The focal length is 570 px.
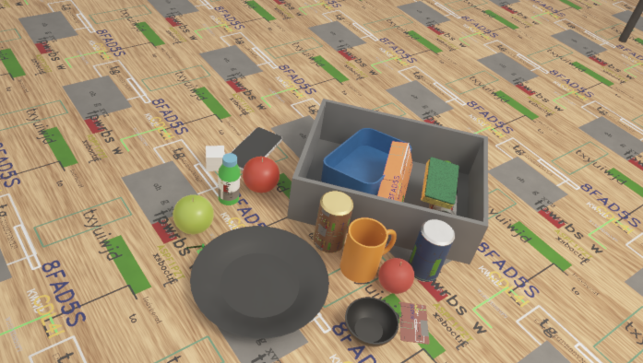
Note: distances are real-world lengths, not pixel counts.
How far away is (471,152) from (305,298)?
570 millimetres

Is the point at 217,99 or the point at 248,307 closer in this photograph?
the point at 248,307

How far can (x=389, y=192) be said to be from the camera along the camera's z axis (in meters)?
1.201

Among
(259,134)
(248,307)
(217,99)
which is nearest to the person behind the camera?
(248,307)

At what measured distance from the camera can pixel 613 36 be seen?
6.963 ft

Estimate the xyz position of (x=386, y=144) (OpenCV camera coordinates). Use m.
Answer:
(0.156, -0.089, 1.366)

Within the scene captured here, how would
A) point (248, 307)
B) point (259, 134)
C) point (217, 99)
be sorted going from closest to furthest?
1. point (248, 307)
2. point (259, 134)
3. point (217, 99)

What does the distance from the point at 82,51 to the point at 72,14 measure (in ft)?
0.725

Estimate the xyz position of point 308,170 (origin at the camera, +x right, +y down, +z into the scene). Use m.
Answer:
(-0.031, -0.025, 1.361)

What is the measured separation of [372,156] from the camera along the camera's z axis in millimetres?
1363

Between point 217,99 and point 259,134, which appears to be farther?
point 217,99

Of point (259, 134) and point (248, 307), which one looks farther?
point (259, 134)

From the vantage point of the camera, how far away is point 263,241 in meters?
1.172

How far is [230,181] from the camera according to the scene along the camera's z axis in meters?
1.201

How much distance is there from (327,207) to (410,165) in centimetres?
28.6

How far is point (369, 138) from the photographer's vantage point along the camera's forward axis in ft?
4.546

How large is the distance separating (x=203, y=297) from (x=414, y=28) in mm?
1296

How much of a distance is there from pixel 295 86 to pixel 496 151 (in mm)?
576

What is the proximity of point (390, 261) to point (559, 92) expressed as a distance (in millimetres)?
990

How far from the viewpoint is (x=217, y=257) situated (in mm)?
1126

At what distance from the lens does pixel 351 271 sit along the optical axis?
44.37 inches

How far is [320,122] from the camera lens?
4.503ft

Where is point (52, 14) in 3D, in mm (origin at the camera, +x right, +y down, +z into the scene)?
(-824, -512, 1732)
